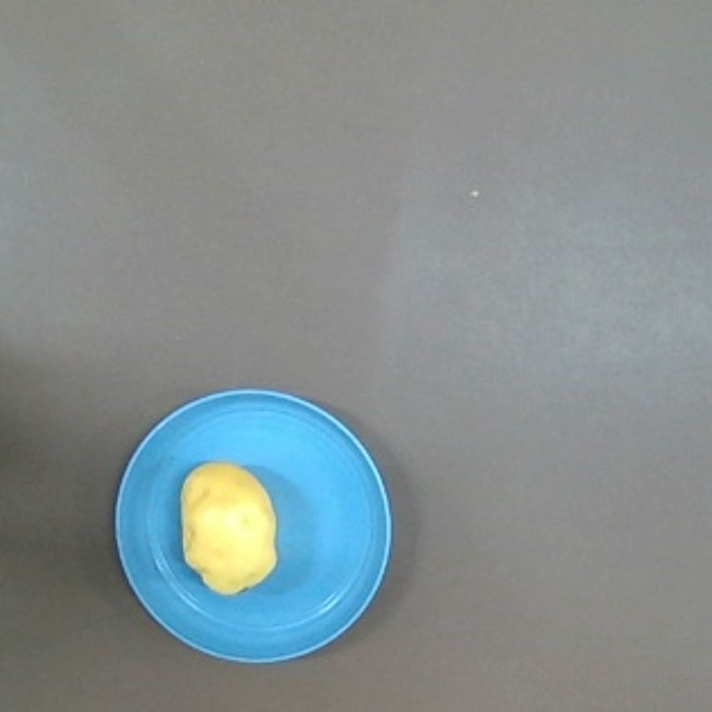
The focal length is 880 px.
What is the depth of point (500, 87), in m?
0.60
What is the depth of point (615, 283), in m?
0.61
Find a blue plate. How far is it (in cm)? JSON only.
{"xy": [322, 478], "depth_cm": 62.8}
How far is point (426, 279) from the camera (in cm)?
61.7
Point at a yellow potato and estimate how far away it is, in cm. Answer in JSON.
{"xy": [231, 523], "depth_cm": 58.8}
